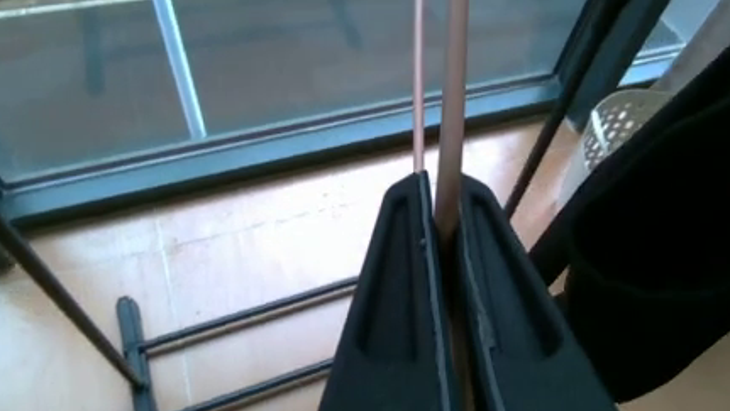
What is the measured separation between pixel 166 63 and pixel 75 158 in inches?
13.56

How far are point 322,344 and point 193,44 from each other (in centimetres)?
68.4

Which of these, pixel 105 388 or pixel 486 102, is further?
pixel 486 102

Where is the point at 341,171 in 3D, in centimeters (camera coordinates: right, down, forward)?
(-5.8, -8.8, 146.9)

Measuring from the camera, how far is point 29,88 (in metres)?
1.13

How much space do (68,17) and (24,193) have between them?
1.574ft

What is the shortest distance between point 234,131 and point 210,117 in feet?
0.26

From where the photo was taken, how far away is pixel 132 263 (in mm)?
1274

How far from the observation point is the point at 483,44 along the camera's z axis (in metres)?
1.46

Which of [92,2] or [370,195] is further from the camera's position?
[370,195]

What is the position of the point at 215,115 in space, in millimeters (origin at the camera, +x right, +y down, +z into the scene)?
(-356, -216, 1363)

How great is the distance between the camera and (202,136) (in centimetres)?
139.8

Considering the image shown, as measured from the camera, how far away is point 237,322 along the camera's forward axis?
120.8 cm

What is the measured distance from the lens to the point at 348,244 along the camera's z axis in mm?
1342

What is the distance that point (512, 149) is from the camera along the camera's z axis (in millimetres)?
1578

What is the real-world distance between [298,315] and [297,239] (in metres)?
0.20

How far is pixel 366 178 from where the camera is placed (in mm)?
1460

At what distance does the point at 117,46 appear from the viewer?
3.654 feet

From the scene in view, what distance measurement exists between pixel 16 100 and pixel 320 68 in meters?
0.64

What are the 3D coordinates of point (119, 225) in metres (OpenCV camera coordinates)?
(-0.571, 0.049, 1.327)
